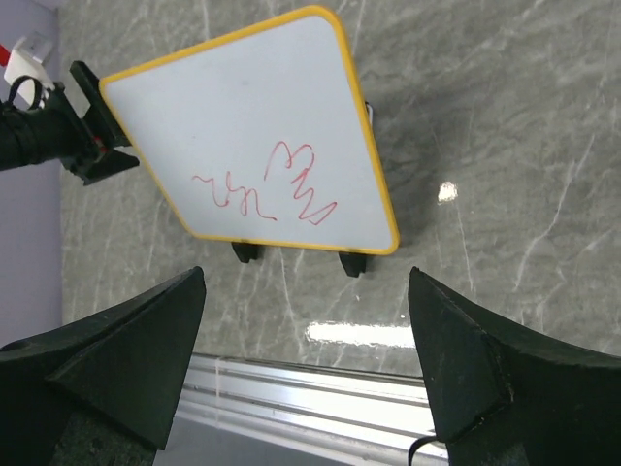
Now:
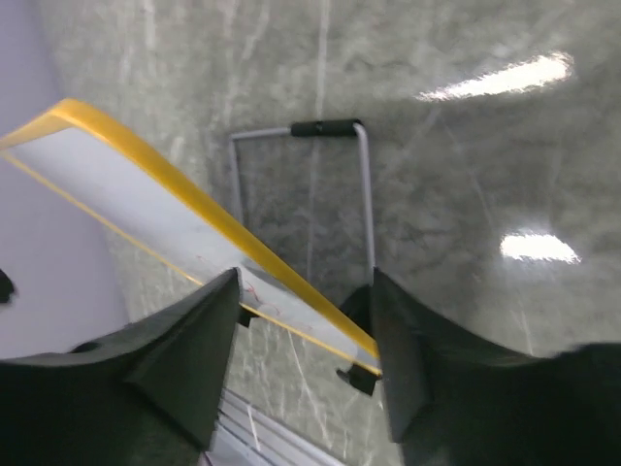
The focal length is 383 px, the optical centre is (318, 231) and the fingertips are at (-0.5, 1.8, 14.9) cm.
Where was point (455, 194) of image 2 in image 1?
[421, 139]
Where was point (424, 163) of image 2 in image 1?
[404, 124]
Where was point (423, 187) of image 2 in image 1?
[403, 138]
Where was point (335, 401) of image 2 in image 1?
[317, 312]
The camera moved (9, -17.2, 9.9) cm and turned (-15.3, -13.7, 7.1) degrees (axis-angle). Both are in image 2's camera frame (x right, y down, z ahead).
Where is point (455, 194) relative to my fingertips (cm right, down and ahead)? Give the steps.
In image 1: (421, 139)
Lens distortion: small
Without the rotation = (421, 139) rotated by (15.3, 13.7, -7.1) degrees = (526, -19)
Shift in y = -19 − 194 = -213 px
Pixels from centre = -19 − 231 = -250 px
Depth = (focal length × move down − pixels from centre × move ahead) / shift = (383 × (-17.2) − (-250) × 9.9) / (-213) = (-6587.6 − (-2475)) / (-213) = -4112.6 / (-213) = 19.3 cm
Right of the camera = (x − centre x) × depth / focal length = (455 − 318) × 19.3 / 383 = 6.9 cm
Down from the camera = (y − centre y) × depth / focal length = (194 − 231) × 19.3 / 383 = -1.9 cm
From the fingertips = (right, down, depth) − fingertips = (6.9, -1.9, 19.3) − (-0.5, 1.8, 14.9) = (7.4, -3.7, 4.4) cm
Between the fingers? no
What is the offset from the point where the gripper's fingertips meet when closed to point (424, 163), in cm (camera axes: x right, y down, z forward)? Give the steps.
In image 1: (404, 124)
Lens distortion: small
Without the rotation = (404, 124) rotated by (15.3, 13.7, -7.1) degrees = (502, -35)
Shift in y = -35 − 163 = -198 px
Pixels from centre = -35 − 231 = -266 px
Depth = (focal length × move down − pixels from centre × move ahead) / shift = (383 × (-17.2) − (-266) × 9.9) / (-198) = (-6587.6 − (-2633.4)) / (-198) = -3954.2 / (-198) = 20.0 cm
Right of the camera = (x − centre x) × depth / focal length = (424 − 318) × 20.0 / 383 = 5.5 cm
Down from the camera = (y − centre y) × depth / focal length = (163 − 231) × 20.0 / 383 = -3.6 cm
From the fingertips = (right, down, depth) − fingertips = (5.5, -3.6, 20.0) − (-0.5, 1.8, 14.9) = (6.0, -5.4, 5.1) cm
Between the fingers? no
